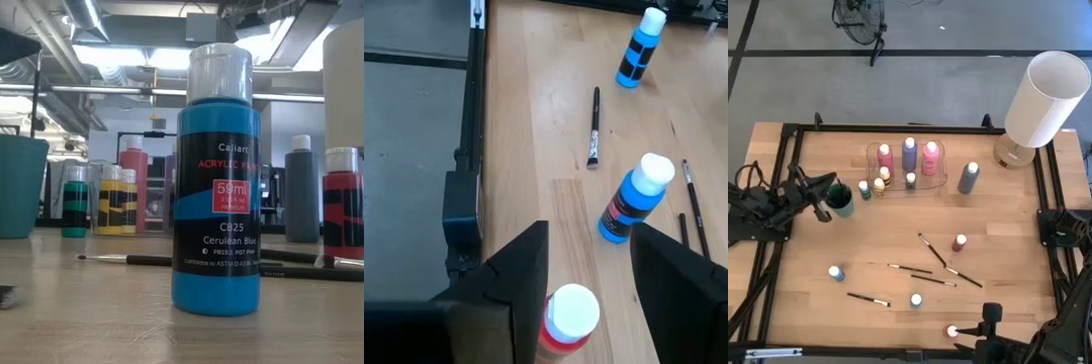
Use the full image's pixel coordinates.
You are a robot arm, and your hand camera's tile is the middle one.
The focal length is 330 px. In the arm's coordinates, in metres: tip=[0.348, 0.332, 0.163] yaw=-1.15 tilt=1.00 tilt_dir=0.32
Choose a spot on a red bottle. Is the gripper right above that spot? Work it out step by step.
Red bottle: at (566, 315)
Spot straight below the gripper: (559, 302)
Gap right in the image ≈ 0.004 m
Gap up in the image ≈ -0.006 m
Image right, in the arm's axes = (cos(yaw), sin(yaw)) = (cos(-1.15), sin(-1.15)) = (0.408, -0.913)
Image up, in the arm's axes = (-sin(yaw), cos(yaw)) = (0.913, 0.408)
Move = gap right · image right + gap up · image up = 0.004 · (0.408, -0.913) + (-0.006) · (0.913, 0.408) = (-0.004, -0.006) m
New position = tip + move = (0.348, 0.332) + (-0.004, -0.006) = (0.344, 0.326) m
Length of the move = √((-0.004)² + (-0.006)²) = 0.007 m
Lined up (within 0.02 m)? 0.007 < 0.02, so yes
